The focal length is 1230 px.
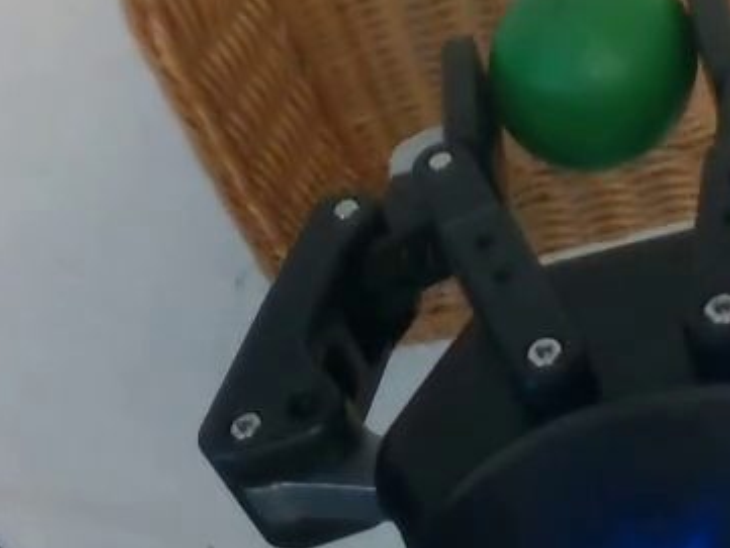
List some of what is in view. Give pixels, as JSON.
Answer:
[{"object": "ball", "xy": [595, 61]}]

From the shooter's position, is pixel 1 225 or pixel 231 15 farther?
pixel 1 225

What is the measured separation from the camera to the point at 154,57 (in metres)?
0.404

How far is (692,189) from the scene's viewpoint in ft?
1.496

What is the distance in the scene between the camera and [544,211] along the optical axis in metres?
0.476

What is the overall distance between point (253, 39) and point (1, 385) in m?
0.275

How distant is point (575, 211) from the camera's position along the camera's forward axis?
471mm

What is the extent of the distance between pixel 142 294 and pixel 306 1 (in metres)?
0.187

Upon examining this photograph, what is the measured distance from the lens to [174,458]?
0.650 meters

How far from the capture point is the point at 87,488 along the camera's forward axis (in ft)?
2.220

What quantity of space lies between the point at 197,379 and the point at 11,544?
0.637ft

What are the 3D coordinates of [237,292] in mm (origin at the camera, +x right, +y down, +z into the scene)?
(-58, 8, 565)

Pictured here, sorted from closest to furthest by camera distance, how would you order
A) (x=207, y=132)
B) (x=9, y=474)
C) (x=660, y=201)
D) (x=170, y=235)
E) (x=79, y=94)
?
(x=207, y=132) → (x=660, y=201) → (x=79, y=94) → (x=170, y=235) → (x=9, y=474)

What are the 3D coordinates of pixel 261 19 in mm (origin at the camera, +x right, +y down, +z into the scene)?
(-37, -91, 441)

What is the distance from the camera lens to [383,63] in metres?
0.456

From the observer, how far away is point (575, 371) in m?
0.132

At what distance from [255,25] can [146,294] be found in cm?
17.7

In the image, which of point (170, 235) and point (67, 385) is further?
point (67, 385)
